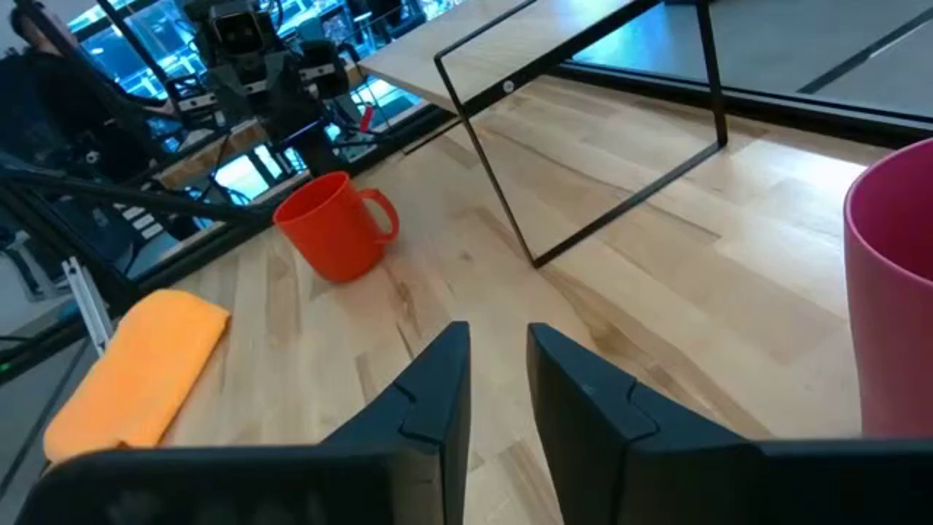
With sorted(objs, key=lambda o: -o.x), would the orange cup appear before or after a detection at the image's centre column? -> After.
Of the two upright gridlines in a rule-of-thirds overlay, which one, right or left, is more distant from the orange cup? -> Right.
